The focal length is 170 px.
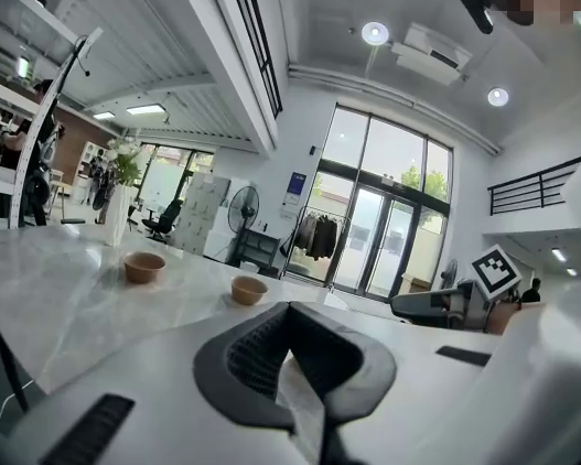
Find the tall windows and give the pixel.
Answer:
(386, 206)

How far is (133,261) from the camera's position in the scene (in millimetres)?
360

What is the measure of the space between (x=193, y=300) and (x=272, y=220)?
313.2cm

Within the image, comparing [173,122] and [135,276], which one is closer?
[135,276]

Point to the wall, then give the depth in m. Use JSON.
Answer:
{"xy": [308, 133], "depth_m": 3.509}

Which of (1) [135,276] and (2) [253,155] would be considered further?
(2) [253,155]

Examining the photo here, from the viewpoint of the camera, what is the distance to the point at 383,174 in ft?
11.75

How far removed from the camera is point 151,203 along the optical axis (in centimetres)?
353.7

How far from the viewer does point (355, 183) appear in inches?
141.82

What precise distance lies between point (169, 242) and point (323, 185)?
12.251 feet

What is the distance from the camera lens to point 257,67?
1.56 metres

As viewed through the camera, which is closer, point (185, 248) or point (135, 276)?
point (135, 276)

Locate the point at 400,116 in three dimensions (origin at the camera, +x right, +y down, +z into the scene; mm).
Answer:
(2909, -2994, 3323)

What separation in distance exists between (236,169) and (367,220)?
3266 mm

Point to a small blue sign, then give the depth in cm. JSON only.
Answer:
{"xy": [297, 182], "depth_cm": 348.3}

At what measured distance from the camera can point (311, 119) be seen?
351.4 centimetres

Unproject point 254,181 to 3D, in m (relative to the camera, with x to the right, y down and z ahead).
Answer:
(-0.809, -1.140, 3.548)

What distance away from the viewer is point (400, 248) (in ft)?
11.72

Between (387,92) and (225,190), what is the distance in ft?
15.05

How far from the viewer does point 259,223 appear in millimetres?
3488
